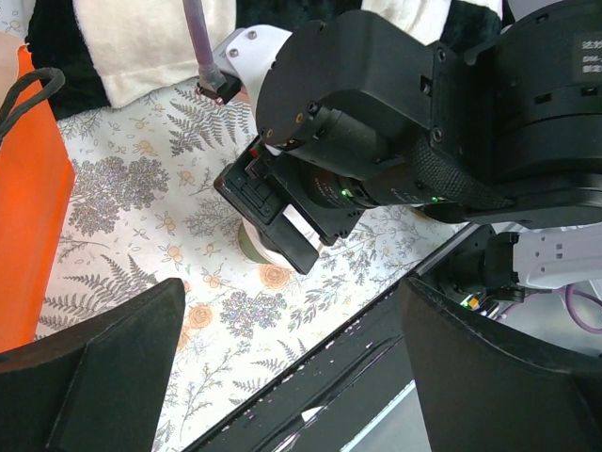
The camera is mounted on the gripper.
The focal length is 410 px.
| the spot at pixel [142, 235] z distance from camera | 46.6 cm |
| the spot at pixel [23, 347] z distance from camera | 8.3 cm |
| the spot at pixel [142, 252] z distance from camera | 46.3 cm |
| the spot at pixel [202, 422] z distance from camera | 45.8 cm |
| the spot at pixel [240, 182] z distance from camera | 27.3 cm |
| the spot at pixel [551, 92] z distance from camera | 15.2 cm |
